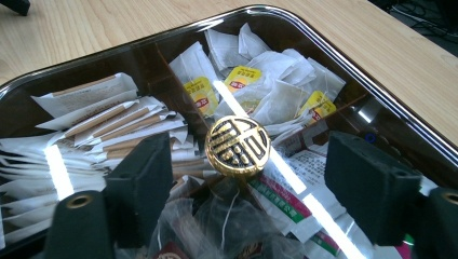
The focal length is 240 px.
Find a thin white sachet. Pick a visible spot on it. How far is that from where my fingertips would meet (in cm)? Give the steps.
Where the fingertips would meet: pixel (247, 143), depth: about 11.2 cm
Thin white sachet: pixel (59, 103), depth: about 16.8 cm
Forward = object depth - fingertip depth = 16.8 - 11.2 = 5.6 cm
Right of the fingertips: about -13.0 cm
Down from the fingertips: about -2.6 cm
Distance = sqrt(forward^2 + right^2 + down^2) = sqrt(5.6^2 + (-13.0)^2 + (-2.6)^2) = 14.4 cm
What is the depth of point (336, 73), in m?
0.20
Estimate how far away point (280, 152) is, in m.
0.17
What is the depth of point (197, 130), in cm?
16.7
